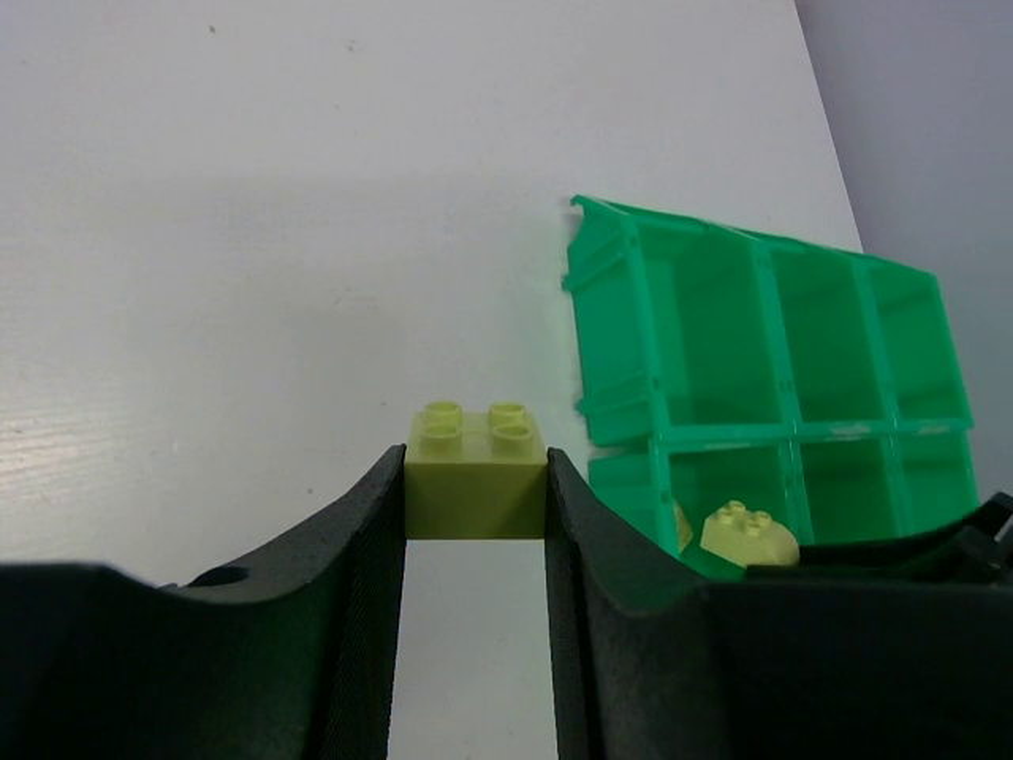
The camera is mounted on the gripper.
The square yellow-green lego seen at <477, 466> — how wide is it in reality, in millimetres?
about 30 millimetres
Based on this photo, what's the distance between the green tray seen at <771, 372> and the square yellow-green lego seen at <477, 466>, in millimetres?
about 336 millimetres
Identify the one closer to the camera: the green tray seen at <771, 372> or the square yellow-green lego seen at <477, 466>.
the square yellow-green lego
